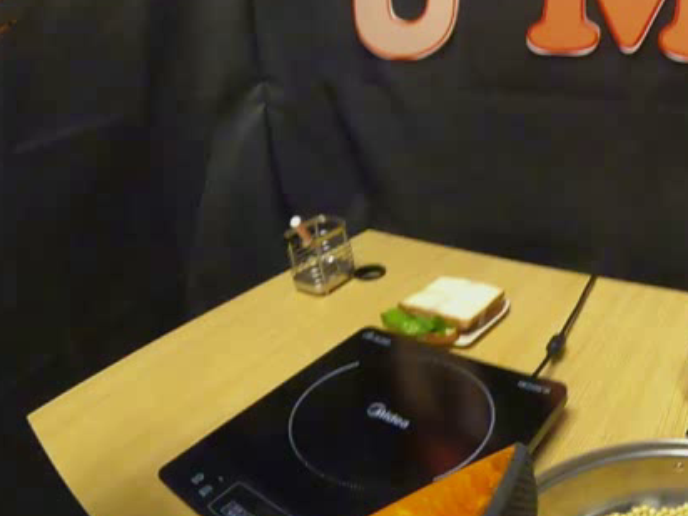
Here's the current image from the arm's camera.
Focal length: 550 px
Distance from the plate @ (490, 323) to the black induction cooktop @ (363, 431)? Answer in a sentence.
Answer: The estimated distance from the plate @ (490, 323) to the black induction cooktop @ (363, 431) is 0.278 meters.
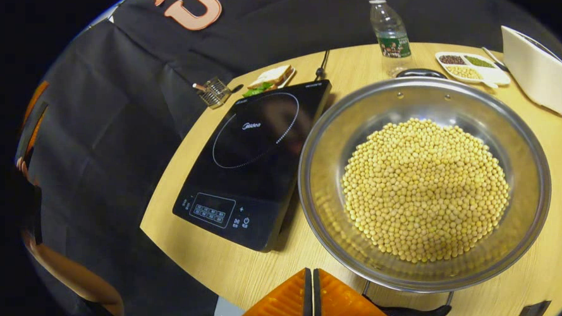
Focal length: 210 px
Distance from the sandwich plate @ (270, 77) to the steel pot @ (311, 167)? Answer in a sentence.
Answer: The estimated distance from the sandwich plate @ (270, 77) to the steel pot @ (311, 167) is 0.371 meters.
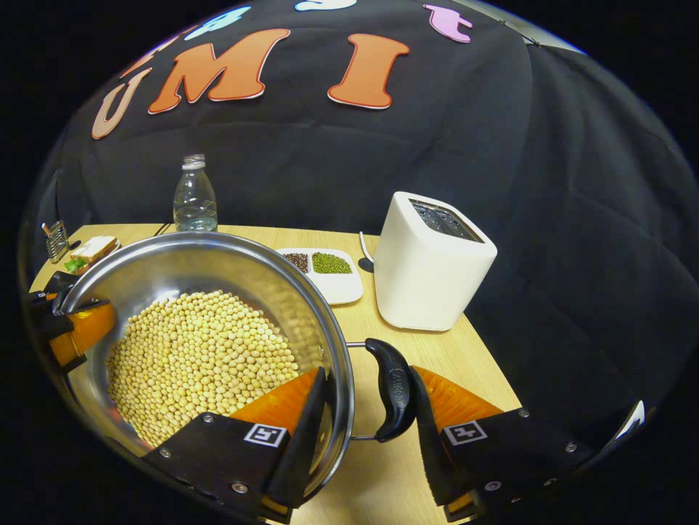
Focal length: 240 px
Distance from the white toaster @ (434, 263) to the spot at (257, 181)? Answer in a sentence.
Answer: The estimated distance from the white toaster @ (434, 263) to the spot at (257, 181) is 0.508 meters.
